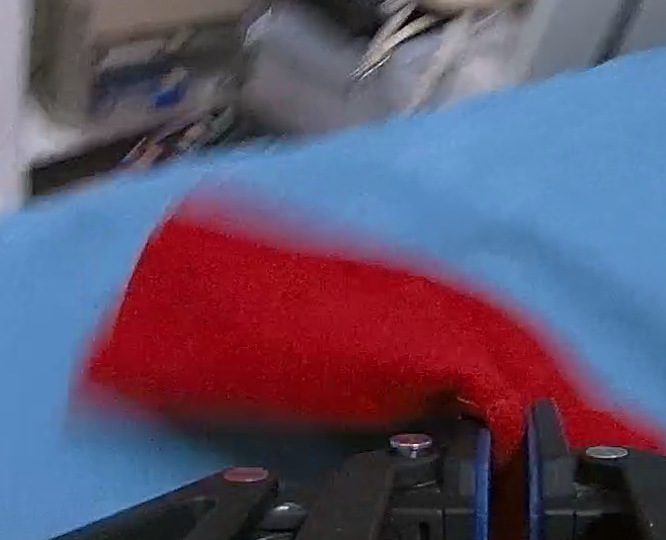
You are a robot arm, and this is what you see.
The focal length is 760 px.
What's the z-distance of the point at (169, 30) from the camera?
78.9cm
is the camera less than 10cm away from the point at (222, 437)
No
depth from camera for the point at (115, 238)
24.6cm
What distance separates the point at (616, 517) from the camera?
9.5cm
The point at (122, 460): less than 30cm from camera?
Yes
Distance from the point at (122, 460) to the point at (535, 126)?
24.6cm
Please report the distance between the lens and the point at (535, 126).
34.0cm
